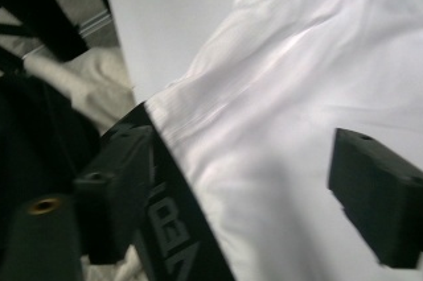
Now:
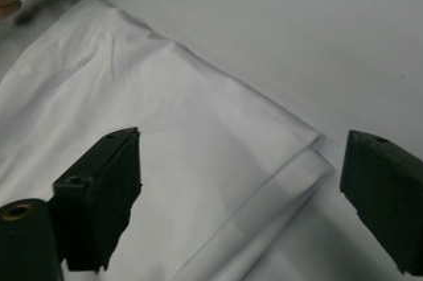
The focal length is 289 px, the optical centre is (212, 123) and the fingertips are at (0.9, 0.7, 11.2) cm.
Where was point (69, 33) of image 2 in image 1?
out of view
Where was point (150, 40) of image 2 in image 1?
[411, 15]
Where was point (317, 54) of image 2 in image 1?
out of view
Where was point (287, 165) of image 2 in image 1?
out of view
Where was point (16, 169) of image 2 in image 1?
[226, 118]
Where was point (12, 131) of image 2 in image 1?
[232, 75]
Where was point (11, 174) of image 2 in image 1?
[220, 122]
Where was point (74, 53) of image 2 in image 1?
[314, 5]
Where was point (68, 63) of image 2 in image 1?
[304, 15]
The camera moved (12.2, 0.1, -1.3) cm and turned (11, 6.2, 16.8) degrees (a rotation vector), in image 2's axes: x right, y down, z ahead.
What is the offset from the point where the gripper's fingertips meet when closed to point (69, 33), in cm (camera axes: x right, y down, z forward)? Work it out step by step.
Match in image 1: out of view, so can't triangulate
Depth ≈ 20.3 cm
Right of the camera ≈ -10.2 cm
Down from the camera ≈ -6.4 cm
From the fingertips = (right, down, depth) - fingertips = (-10.2, -6.4, 20.3) - (0.9, 0.7, 11.2) = (-11.1, -7.1, 9.1) cm
Is that point where the fingertips would close? no
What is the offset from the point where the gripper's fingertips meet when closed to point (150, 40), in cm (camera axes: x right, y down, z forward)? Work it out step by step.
Match in image 1: (411, 15)
Lens distortion: small
Without the rotation = (411, 15) rotated by (-11, -6.2, -16.8) degrees = (331, 37)
Shift in x = 331 - 150 = 181 px
Pixels from centre = 331 - 212 = 119 px
Depth = (focal length × move right - pixels from centre × move ahead) / shift = (289 × 12.2 - 119 × (-1.3)) / 181 = (3525.8 - (-154.7)) / 181 = 3680.5 / 181 = 20.3 cm
Right of the camera = (x - centre x) × depth / focal length = (150 - 212) × 20.3 / 289 = -4.4 cm
Down from the camera = (y - centre y) × depth / focal length = (40 - 123) × 20.3 / 289 = -5.8 cm
From the fingertips = (right, down, depth) - fingertips = (-4.4, -5.8, 20.3) - (0.9, 0.7, 11.2) = (-5.3, -6.5, 9.1) cm
Is that point where the fingertips would close? no
